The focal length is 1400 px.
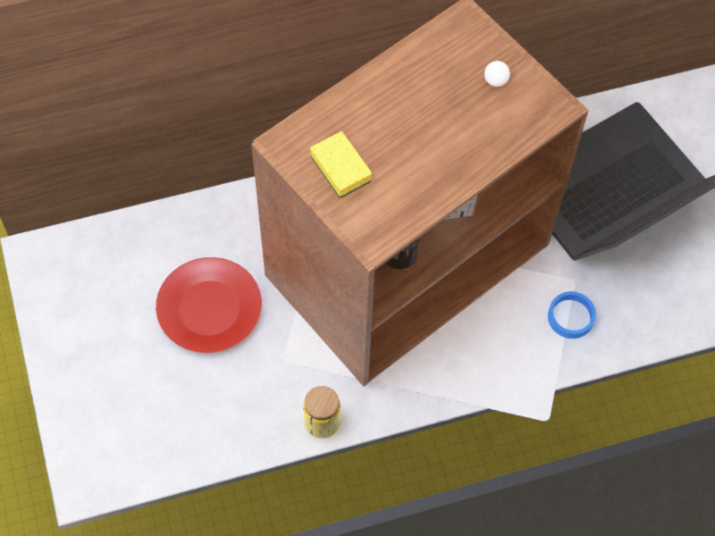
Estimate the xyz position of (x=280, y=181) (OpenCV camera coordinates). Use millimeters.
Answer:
(-129, -144, 2337)

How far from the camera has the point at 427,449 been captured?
3.591 m

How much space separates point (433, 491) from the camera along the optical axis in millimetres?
3541

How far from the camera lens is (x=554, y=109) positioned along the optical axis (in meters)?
2.380

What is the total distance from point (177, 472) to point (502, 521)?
0.645m

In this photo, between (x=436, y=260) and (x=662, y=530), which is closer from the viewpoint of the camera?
(x=436, y=260)

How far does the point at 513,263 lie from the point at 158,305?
0.706 metres

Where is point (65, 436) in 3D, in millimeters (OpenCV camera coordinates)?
(-548, 316, 2629)

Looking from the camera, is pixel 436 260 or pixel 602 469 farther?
pixel 436 260

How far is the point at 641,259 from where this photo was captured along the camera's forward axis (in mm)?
2814

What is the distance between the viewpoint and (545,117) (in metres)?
2.373

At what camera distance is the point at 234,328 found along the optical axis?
2.725 metres

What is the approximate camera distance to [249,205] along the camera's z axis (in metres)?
2.857

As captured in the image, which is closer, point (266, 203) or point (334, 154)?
point (334, 154)

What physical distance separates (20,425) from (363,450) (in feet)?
2.906

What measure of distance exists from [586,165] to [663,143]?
174 millimetres

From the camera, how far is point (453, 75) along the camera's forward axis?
2408 mm

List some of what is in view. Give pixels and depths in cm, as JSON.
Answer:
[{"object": "sponge", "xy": [340, 164], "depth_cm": 229.0}, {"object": "plate", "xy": [208, 305], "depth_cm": 275.1}]
